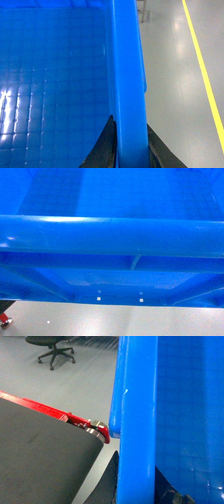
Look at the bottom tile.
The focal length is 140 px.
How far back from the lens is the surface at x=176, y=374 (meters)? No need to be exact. 0.24
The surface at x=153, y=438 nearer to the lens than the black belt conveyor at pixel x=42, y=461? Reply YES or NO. YES
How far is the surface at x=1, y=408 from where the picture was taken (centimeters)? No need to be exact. 50
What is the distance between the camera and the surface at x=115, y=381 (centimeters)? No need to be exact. 8
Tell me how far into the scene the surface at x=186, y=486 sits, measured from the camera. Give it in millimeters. 193
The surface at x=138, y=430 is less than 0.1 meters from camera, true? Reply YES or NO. YES
